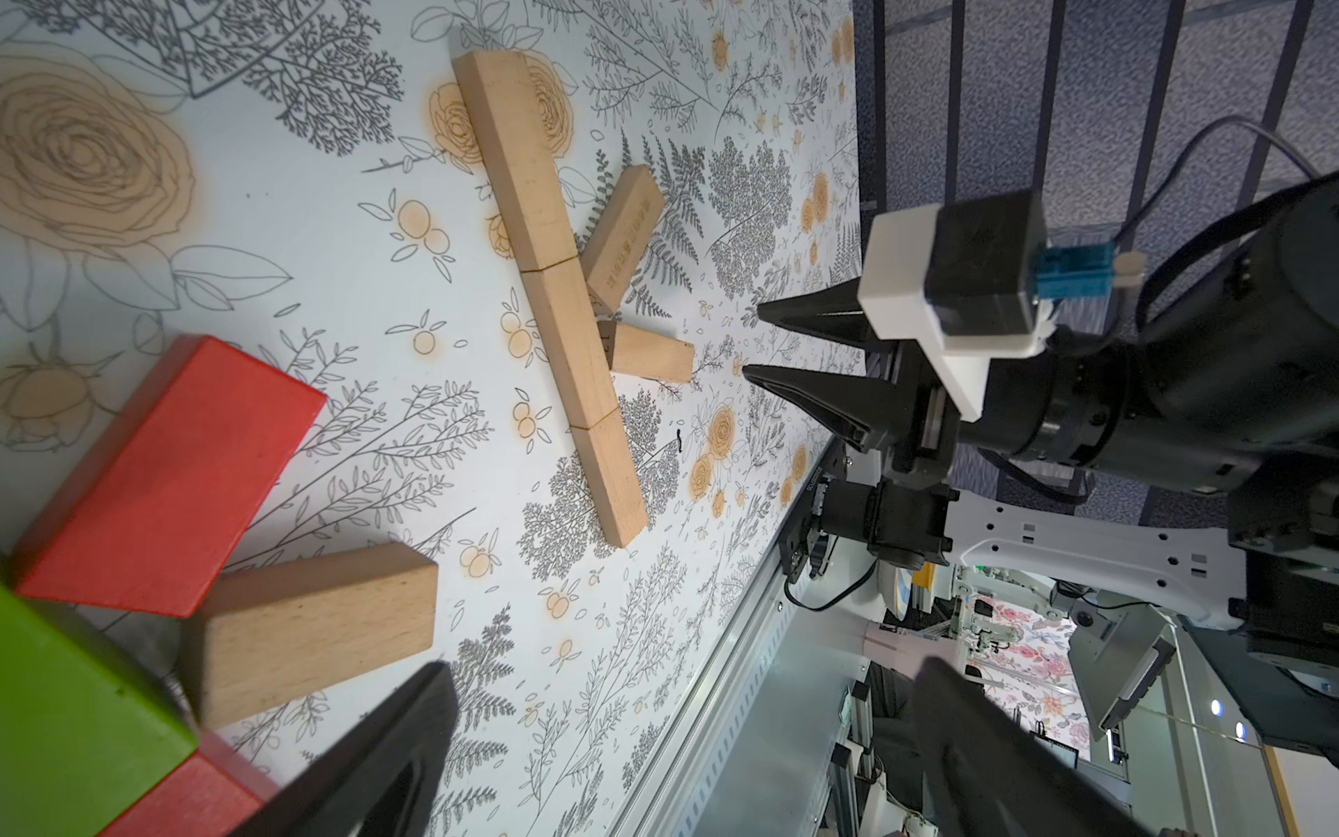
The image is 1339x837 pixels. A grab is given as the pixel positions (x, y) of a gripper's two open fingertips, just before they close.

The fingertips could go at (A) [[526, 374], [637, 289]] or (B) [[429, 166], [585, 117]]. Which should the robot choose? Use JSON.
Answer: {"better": "A", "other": "off_balance"}

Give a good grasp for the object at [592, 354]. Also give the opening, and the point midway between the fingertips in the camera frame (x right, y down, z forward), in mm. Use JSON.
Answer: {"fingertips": [[531, 343], [631, 307]], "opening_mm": 72, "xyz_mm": [-46, -44, 242]}

